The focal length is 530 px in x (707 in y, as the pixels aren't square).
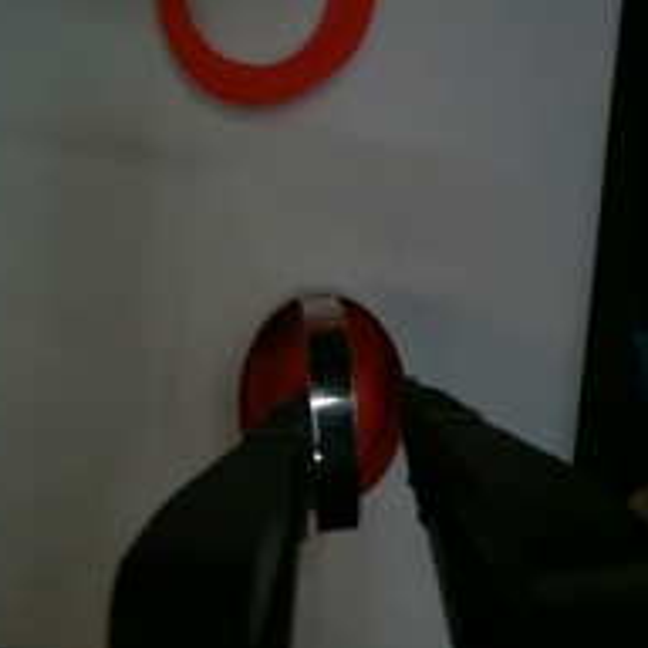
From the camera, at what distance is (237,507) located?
0.282ft

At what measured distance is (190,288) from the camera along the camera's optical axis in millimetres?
193

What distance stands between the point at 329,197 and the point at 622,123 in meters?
0.114

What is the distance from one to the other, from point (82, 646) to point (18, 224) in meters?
0.120

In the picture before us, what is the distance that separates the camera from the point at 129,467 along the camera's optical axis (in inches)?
7.67

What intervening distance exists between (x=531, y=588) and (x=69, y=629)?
0.614ft

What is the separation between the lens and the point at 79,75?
0.187 m

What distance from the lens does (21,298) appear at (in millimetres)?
190

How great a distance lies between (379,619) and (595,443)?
100mm

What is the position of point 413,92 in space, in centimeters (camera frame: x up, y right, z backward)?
(6.3, 3.3, -19.4)

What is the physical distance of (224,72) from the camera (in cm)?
18.8

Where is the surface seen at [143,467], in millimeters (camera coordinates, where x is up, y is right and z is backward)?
(-40, -67, -195)

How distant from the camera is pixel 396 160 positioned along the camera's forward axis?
0.195 meters

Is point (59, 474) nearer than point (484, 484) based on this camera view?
No

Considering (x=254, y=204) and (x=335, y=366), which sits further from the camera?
(x=254, y=204)

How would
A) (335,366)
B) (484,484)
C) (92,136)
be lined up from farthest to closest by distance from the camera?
(92,136) → (335,366) → (484,484)

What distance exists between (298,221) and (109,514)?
0.108 metres

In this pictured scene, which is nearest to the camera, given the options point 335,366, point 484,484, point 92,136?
point 484,484

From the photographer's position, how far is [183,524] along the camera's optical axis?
0.082 metres

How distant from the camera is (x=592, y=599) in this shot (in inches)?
2.71

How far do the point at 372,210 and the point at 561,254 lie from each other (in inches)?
2.90

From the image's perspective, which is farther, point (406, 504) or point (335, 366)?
point (406, 504)

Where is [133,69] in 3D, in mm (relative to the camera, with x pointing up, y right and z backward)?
(67, -67, -188)
